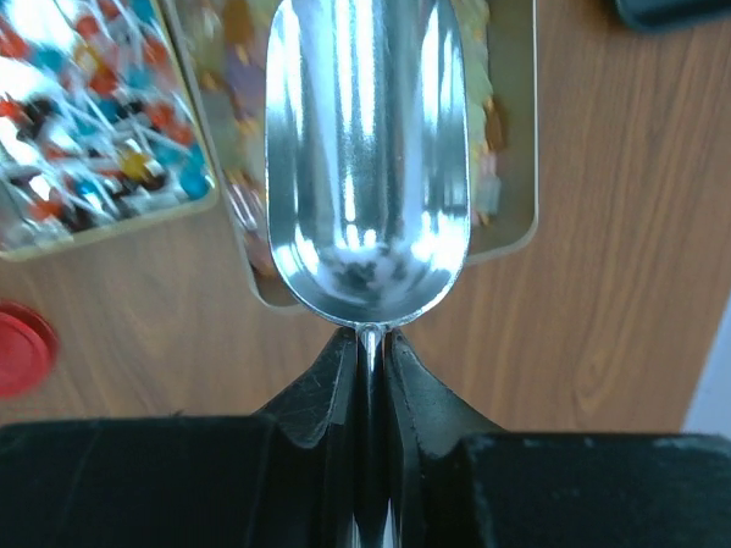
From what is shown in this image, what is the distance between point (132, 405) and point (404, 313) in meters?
0.295

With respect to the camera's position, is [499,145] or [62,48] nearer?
[62,48]

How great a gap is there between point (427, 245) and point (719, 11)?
13.74 inches

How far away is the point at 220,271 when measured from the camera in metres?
0.323

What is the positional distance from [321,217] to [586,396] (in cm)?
44.2

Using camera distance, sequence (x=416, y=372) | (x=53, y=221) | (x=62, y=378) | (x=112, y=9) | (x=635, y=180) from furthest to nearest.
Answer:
(x=635, y=180)
(x=62, y=378)
(x=53, y=221)
(x=112, y=9)
(x=416, y=372)

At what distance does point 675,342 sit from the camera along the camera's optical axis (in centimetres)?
47.6

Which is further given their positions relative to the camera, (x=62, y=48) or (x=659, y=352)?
(x=659, y=352)

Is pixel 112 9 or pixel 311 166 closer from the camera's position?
pixel 311 166

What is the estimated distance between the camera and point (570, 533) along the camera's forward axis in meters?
0.030

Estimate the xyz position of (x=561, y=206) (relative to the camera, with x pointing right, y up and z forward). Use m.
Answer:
(0.156, 0.053, 0.376)

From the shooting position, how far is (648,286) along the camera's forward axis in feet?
1.430

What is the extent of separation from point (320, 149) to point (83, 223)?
217mm

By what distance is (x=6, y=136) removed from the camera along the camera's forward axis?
0.253 m

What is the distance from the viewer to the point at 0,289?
0.955ft

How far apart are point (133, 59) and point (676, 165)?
0.406 meters

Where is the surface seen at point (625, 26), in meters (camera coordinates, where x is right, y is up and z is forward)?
(0.183, 0.175, 0.332)

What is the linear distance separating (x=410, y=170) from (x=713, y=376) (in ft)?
1.805

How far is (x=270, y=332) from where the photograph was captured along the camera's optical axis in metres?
0.350

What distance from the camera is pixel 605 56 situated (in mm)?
338

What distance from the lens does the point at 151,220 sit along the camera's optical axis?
288 millimetres

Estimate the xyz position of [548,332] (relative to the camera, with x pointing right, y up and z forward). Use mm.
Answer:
(163, -52, 423)

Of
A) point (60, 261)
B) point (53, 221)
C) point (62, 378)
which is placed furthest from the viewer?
point (62, 378)
